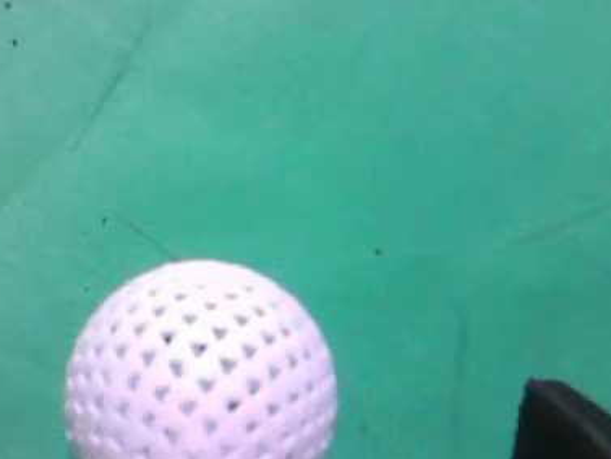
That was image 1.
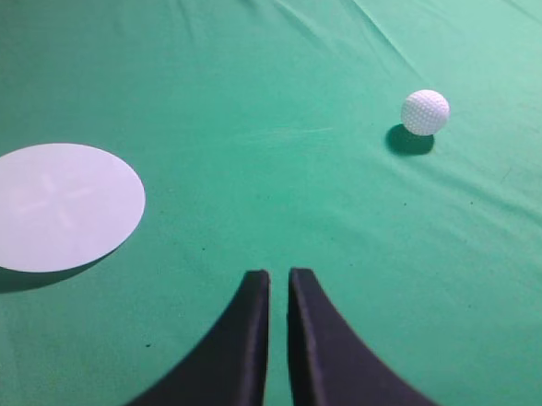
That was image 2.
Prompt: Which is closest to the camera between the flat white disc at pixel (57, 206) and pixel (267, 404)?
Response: pixel (267, 404)

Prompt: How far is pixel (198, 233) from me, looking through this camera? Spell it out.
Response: three hundred seventeen millimetres

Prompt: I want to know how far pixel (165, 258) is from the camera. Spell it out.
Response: three hundred two millimetres

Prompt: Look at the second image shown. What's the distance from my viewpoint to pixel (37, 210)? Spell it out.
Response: three hundred eleven millimetres

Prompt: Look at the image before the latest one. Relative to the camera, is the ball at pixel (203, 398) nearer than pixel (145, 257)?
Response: yes

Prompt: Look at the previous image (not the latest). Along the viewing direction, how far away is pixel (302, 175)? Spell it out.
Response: one hundred forty-seven millimetres

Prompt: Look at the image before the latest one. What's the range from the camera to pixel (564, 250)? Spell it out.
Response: one hundred fifty-six millimetres

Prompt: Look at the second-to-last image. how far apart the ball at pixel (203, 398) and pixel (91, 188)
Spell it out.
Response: fifty-six millimetres

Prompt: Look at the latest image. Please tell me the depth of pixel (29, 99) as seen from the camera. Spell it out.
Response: four hundred five millimetres

